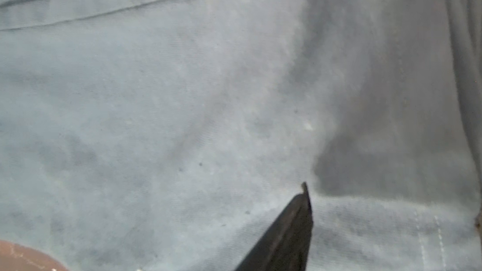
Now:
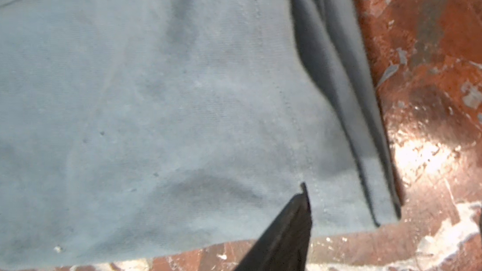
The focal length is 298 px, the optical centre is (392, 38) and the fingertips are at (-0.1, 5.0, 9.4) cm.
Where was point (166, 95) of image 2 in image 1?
[271, 133]
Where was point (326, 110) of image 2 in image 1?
[469, 177]
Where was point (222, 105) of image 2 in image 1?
[335, 152]
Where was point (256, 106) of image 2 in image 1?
[378, 159]
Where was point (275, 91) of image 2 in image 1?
[406, 148]
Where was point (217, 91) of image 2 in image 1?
[331, 136]
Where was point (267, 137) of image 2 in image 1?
[386, 194]
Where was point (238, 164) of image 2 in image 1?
[347, 216]
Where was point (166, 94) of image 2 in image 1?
[271, 132]
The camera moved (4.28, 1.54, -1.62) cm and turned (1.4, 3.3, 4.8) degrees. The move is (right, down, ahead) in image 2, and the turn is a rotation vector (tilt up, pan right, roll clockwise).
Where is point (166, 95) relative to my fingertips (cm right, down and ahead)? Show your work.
Match in image 1: (271, 133)
Lens distortion: small
Without the rotation = (271, 133) rotated by (-1.4, -3.3, -4.8) degrees = (258, 154)
Disparity in x = 258 − 166 = 92 px
Pixels from centre = 258 − 392 = -134 px
Depth = (focal length × move right − pixels from centre × move ahead) ÷ disparity = (298 × 4.28 − (-134) × (-1.62)) ÷ 92 = (1275.44 − 217.08) ÷ 92 = 1058.36 ÷ 92 = 11.5 cm
Right of the camera = (x − centre x) × depth ÷ focal length = (166 − 392) × 11.5 ÷ 298 = -8.7 cm
Down from the camera = (y − centre y) × depth ÷ focal length = (95 − 38) × 11.5 ÷ 298 = 2.2 cm
Offset = (right, down, depth) − fingertips = (-8.7, 2.2, 11.5) − (-0.1, 5.0, 9.4) = (-8.6, -2.8, 2.1) cm
Is that point where the fingertips would close? no
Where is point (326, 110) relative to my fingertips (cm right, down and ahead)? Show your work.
Match in image 1: (469, 177)
Lens distortion: small
Without the rotation = (469, 177) rotated by (-1.4, -3.3, -4.8) degrees = (463, 178)
Disparity in x = 463 − 326 = 137 px
Pixels from centre = 463 − 392 = 71 px
Depth = (focal length × move right − pixels from centre × move ahead) ÷ disparity = (298 × 4.28 − 71 × (-1.62)) ÷ 137 = (1275.44 − (-115.02)) ÷ 137 = 1390.46 ÷ 137 = 10.1 cm
Right of the camera ≈ -2.3 cm
Down from the camera ≈ 2.3 cm
Offset = (right, down, depth) − fingertips = (-2.3, 2.3, 10.1) − (-0.1, 5.0, 9.4) = (-2.2, -2.7, 0.7) cm
Is that point where the fingertips would close? no
